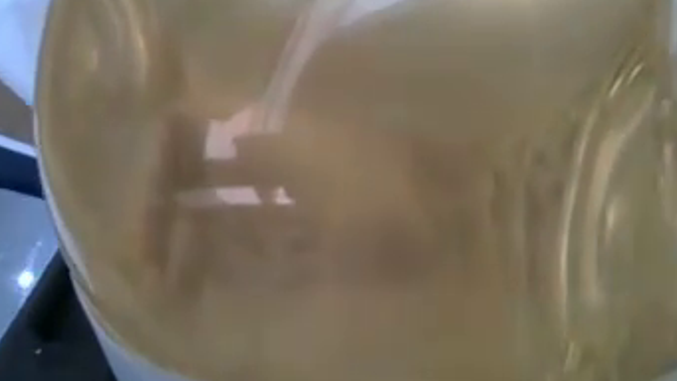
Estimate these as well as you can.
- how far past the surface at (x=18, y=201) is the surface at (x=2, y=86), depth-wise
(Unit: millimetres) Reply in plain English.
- Along the viewing axis, the surface at (x=2, y=86) lies beyond the surface at (x=18, y=201) by 55 mm.
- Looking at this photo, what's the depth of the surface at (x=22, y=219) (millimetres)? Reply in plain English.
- Measured from the camera, the surface at (x=22, y=219) is 193 mm away.
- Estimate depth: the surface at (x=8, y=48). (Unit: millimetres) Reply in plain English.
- The range from the camera to the surface at (x=8, y=48) is 177 mm.
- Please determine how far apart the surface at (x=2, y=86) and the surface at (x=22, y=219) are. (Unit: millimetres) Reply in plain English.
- The surface at (x=2, y=86) and the surface at (x=22, y=219) sit about 83 mm from each other.
